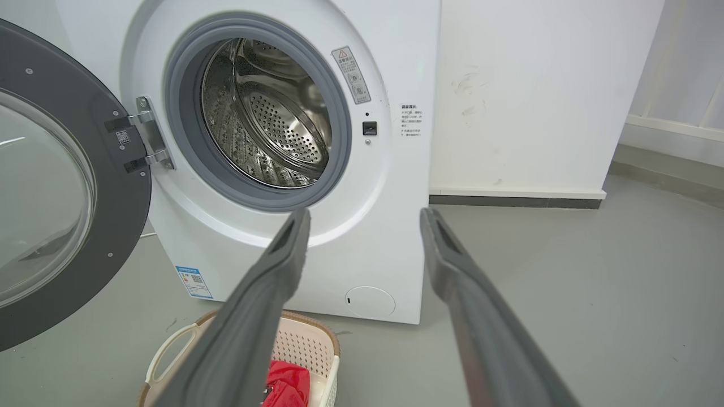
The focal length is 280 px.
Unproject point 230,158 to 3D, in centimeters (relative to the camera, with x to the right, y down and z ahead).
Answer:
(-29.3, -9.4, 63.1)

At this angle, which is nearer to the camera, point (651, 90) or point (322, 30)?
point (322, 30)

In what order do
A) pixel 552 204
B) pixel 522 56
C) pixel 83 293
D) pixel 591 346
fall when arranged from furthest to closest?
pixel 552 204 > pixel 522 56 > pixel 591 346 > pixel 83 293

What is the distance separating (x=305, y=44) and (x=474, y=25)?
0.673 m

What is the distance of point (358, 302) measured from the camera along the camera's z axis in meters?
0.639

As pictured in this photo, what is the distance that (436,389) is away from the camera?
0.549 m

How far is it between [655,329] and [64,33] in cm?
132.7

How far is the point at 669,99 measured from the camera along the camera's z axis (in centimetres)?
114.4

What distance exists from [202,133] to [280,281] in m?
0.586

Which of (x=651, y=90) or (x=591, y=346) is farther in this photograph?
(x=651, y=90)

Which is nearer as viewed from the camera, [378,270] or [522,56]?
[378,270]

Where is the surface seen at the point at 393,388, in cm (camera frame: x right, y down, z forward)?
(6.9, 38.3, 55.8)

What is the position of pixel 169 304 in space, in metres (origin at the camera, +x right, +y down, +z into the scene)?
(-0.536, 0.298, 0.776)

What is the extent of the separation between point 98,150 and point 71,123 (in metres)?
0.051

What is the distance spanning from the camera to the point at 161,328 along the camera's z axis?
28.06 inches

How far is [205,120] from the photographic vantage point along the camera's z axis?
0.570 m

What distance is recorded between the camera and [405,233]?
0.517m

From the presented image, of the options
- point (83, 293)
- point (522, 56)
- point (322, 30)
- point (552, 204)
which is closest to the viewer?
point (322, 30)

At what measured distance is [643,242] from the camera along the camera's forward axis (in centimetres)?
85.2

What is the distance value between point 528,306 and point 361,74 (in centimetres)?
68.6

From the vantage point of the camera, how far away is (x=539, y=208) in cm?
106.0

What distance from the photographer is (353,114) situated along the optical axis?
1.452ft

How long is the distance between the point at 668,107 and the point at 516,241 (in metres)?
1.035
